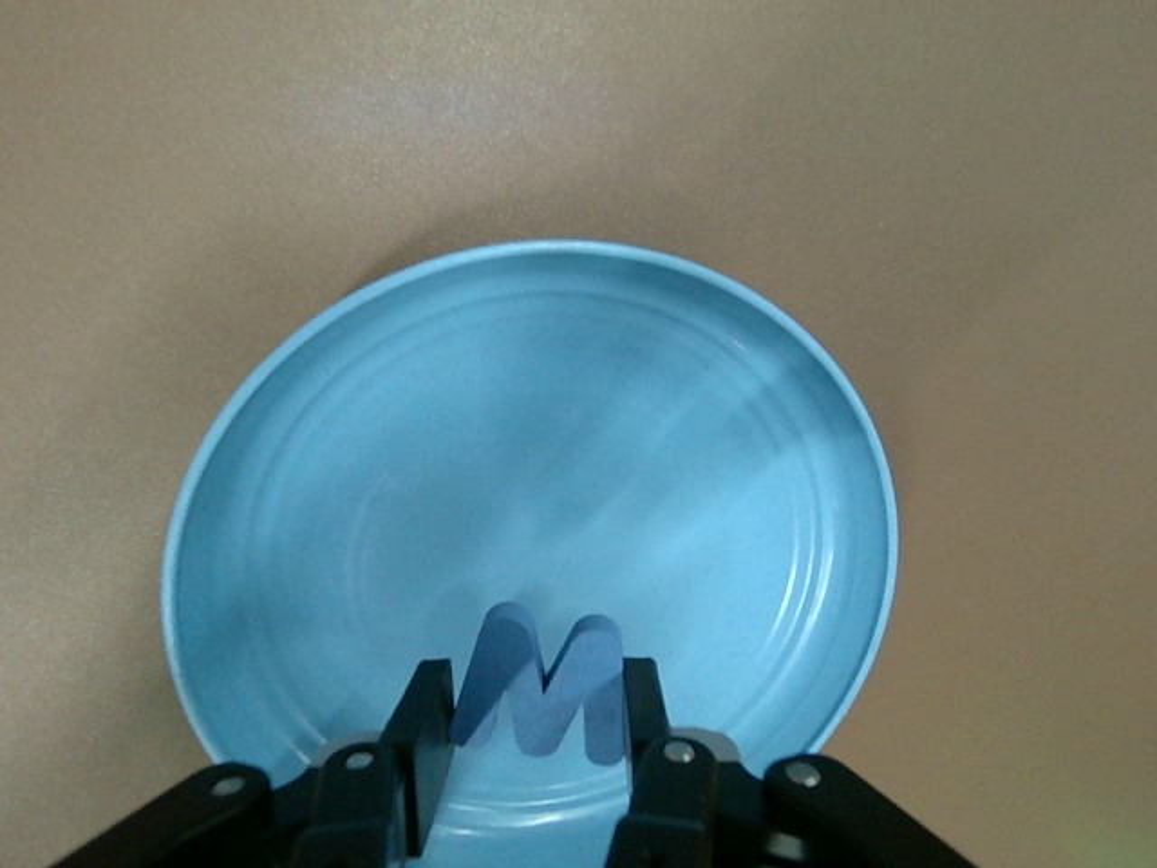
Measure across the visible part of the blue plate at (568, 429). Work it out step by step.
Physical span ≈ 18.5 cm
Edges: (174, 517), (893, 500)
Span in pixels = √((893 − 174)² + (517 − 500)²) = 719 px
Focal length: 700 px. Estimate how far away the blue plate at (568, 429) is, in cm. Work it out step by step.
Distance = focal length × physical span / span in pixels = 700 × 18.5 / 719 = 18.0 cm
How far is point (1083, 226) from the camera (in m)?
0.208
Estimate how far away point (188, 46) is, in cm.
15.7
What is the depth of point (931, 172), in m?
0.196
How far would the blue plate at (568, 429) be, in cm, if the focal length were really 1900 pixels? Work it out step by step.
Distance = focal length × physical span / span in pixels = 1900 × 18.5 / 719 = 48.9 cm
